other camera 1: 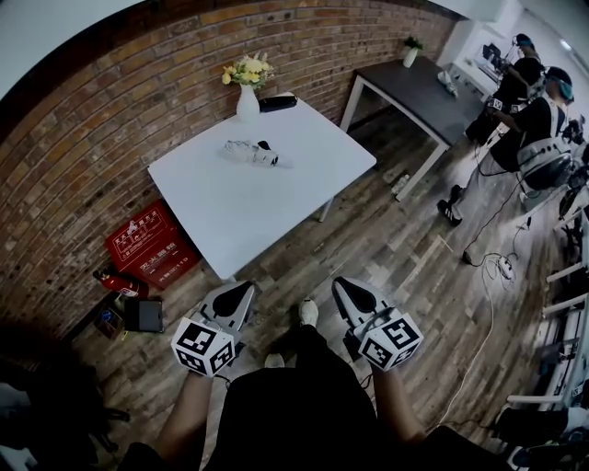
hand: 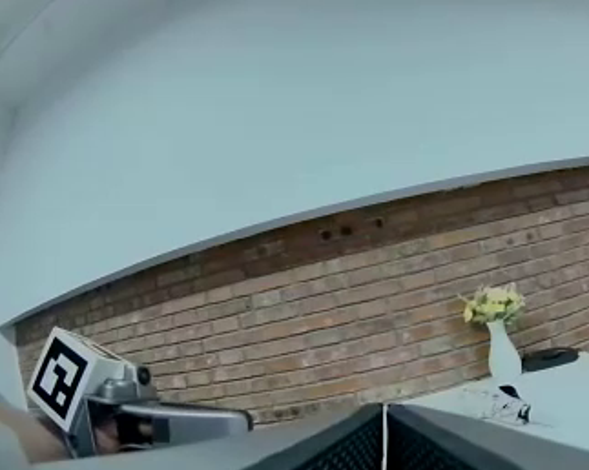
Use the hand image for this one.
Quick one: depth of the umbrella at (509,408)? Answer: roughly 0.388 m
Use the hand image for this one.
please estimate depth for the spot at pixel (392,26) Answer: roughly 0.921 m
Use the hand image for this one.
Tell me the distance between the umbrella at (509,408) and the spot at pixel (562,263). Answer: roughly 0.629 m
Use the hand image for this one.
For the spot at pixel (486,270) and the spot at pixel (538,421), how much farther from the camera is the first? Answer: roughly 0.418 m
